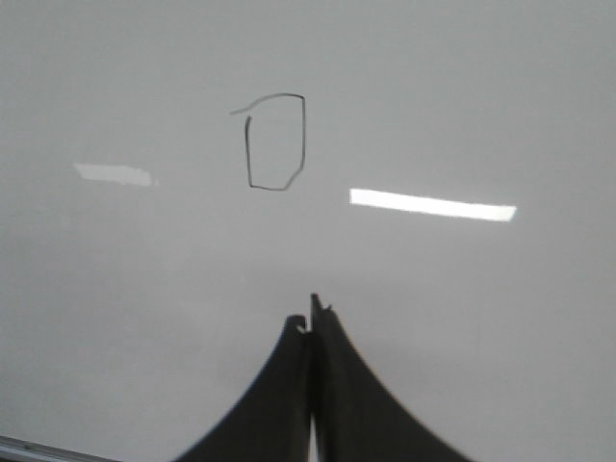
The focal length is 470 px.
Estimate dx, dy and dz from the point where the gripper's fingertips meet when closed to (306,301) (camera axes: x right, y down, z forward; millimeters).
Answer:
(-2, 32, 254)

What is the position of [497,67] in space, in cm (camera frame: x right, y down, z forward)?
(14.7, -11.6, 36.5)

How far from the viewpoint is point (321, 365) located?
8.8cm

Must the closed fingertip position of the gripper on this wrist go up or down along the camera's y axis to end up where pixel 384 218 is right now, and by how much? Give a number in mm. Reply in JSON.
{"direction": "up", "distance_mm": 33}

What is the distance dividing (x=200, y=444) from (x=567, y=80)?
38.3cm

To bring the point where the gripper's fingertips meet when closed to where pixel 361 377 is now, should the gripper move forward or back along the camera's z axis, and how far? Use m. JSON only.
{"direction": "back", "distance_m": 0.033}

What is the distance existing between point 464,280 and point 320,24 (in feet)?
0.762

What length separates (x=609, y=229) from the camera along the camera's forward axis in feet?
1.123

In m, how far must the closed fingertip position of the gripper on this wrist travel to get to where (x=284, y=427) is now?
0.048

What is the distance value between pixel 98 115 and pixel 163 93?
6.1cm

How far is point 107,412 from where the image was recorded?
39.2cm

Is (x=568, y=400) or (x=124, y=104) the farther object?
(x=124, y=104)

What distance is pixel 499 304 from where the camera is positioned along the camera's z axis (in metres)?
0.348

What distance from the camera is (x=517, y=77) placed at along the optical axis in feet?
1.189

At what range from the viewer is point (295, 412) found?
0.073 metres

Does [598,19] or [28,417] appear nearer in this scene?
[598,19]

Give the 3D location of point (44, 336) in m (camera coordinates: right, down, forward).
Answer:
(-0.222, 0.099, 0.408)

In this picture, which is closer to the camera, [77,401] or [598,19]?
[598,19]

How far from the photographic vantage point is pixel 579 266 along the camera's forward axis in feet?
1.124

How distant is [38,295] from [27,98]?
0.174 meters

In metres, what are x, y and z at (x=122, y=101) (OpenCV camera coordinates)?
(-0.157, -0.102, 0.412)

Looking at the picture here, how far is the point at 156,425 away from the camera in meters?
0.382

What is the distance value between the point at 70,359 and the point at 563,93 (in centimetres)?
44.4

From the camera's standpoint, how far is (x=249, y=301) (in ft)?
1.242

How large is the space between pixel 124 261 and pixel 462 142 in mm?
290
